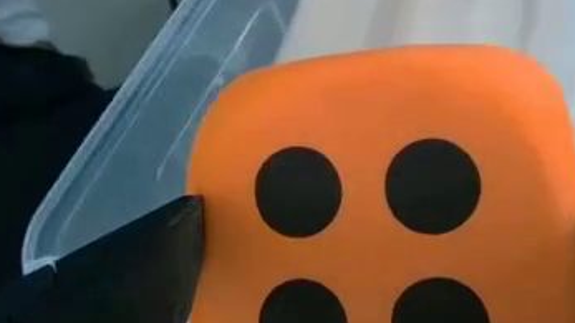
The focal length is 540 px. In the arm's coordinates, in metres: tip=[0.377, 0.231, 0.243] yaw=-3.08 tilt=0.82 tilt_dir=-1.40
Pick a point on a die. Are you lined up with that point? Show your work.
Die: at (388, 274)
Going straight down, the gripper lands at: (400, 222)
Gap right in the picture ~ -0.003 m
Gap up in the picture ~ -0.011 m
Picture right, in the arm's axes = (cos(yaw), sin(yaw)) = (cos(-3.08), sin(-3.08)) = (-0.998, -0.062)
Picture up, in the arm's axes = (-sin(yaw), cos(yaw)) = (0.062, -0.998)
Move = gap right * picture right + gap up * picture up = -0.003 * (-0.998, -0.062) + (-0.011) * (0.062, -0.998) = (0.002, 0.011) m
Target = tip + move = (0.377, 0.231) + (0.002, 0.011) = (0.379, 0.242) m
Distance to move = sqrt(0.002**2 + 0.011**2) = 0.011 m
Lined up (within 0.02 m)? 0.011 < 0.02, so yes
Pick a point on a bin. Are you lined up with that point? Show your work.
Bin: at (154, 85)
Going straight down, the gripper lands at: (400, 222)
Gap right in the picture ~ -0.113 m
Gap up in the picture ~ 0.098 m
Picture right, in the arm's axes = (cos(yaw), sin(yaw)) = (cos(-3.08), sin(-3.08)) = (-0.998, -0.062)
Picture up, in the arm's axes = (-sin(yaw), cos(yaw)) = (0.062, -0.998)
Move = gap right * picture right + gap up * picture up = -0.113 * (-0.998, -0.062) + 0.098 * (0.062, -0.998) = (0.119, -0.091) m
Target = tip + move = (0.377, 0.231) + (0.119, -0.091) = (0.496, 0.140) m
Distance to move = sqrt(0.119**2 + (-0.091)**2) = 0.150 m
Lined up (within 0.02 m)? 0.150 >= 0.02, so no
